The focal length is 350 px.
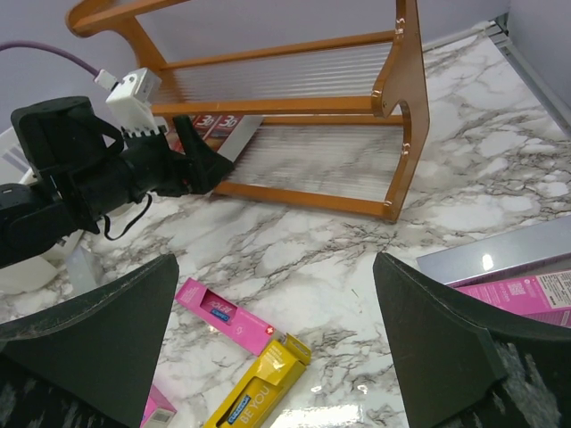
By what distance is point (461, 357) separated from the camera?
0.07 meters

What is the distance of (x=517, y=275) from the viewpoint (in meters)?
0.34

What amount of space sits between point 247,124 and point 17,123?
37.7cm

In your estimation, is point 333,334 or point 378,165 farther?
point 378,165

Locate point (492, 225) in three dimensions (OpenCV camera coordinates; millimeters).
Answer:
(237, 11, 403)

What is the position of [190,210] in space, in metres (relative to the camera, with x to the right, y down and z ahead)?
(-0.176, -0.009, 0.632)

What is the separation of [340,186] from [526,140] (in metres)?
0.25

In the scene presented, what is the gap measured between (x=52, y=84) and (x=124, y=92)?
0.49 metres

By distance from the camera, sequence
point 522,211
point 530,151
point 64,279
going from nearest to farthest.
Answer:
point 522,211
point 530,151
point 64,279

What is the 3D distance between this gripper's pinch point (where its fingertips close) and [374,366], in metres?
0.27

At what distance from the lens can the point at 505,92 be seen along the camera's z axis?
0.51 meters

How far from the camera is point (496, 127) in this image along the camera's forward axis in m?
0.48

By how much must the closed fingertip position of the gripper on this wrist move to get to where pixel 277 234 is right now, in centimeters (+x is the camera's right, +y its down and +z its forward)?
(-1.0, 0.7, 37.2)

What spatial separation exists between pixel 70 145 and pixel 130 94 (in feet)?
0.30

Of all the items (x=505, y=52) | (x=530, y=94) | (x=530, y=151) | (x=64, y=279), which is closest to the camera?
(x=530, y=151)

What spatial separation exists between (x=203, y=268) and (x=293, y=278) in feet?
0.50

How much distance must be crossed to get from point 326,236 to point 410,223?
0.366 ft

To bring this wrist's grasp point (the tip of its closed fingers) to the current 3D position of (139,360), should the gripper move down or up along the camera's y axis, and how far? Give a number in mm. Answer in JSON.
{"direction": "down", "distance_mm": 27}

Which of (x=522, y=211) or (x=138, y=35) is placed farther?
(x=138, y=35)

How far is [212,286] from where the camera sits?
1.670 ft

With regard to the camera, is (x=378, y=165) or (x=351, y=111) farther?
(x=378, y=165)

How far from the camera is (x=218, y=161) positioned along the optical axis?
0.47 m

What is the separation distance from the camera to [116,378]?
0.318 ft

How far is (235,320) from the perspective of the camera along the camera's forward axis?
0.42 metres

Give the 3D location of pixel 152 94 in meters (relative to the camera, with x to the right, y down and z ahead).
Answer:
(-0.158, -0.142, 0.406)

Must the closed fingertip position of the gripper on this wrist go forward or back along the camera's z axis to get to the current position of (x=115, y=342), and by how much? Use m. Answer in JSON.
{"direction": "back", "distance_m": 0.053}

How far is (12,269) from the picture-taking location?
60.2cm
